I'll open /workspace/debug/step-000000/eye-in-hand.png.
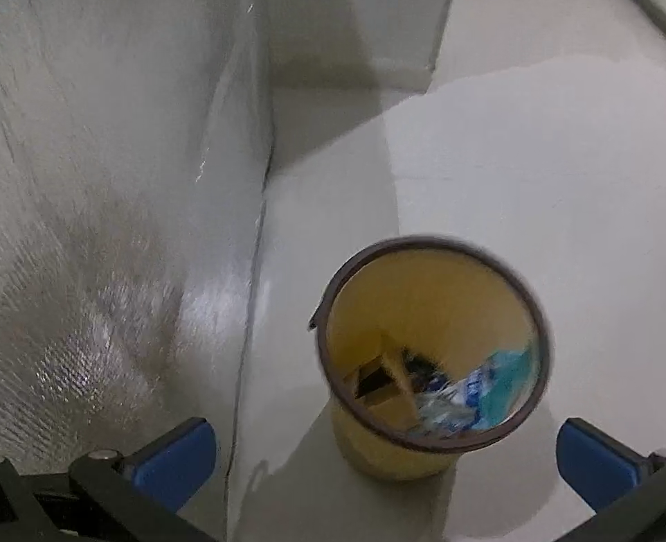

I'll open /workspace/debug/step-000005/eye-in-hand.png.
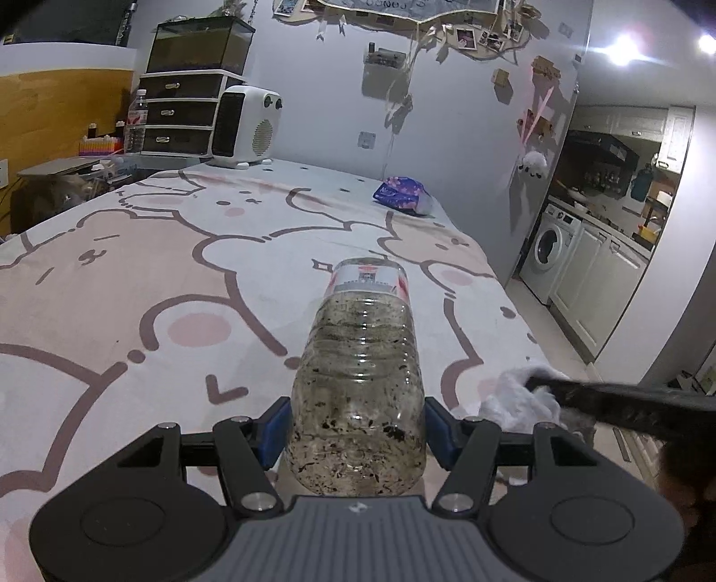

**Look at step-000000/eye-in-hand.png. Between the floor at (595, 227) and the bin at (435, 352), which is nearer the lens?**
That's the bin.

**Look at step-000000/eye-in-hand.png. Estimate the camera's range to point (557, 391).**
Roughly 75.8 centimeters.

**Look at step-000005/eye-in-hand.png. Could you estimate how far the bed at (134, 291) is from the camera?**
It's roughly 24.6 centimeters from the lens.

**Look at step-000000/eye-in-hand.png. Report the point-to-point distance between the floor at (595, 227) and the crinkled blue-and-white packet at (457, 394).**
~60.4 centimeters

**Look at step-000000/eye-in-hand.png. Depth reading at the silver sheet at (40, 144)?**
Estimated at 17.9 centimeters.

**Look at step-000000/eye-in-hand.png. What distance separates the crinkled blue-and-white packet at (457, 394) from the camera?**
It's about 57.6 centimeters away.

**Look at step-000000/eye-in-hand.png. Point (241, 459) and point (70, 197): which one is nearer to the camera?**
Point (70, 197) is closer to the camera.

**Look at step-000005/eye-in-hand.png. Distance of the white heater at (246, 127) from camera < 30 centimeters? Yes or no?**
no

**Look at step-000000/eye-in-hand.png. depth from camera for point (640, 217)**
I'd say 99.6 centimeters.

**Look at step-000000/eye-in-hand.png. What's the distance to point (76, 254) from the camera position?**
Roughly 22.5 centimeters.

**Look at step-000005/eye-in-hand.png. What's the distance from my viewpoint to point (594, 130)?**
Estimated at 203.1 centimeters.

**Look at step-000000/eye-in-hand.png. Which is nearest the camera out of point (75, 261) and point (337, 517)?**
point (75, 261)

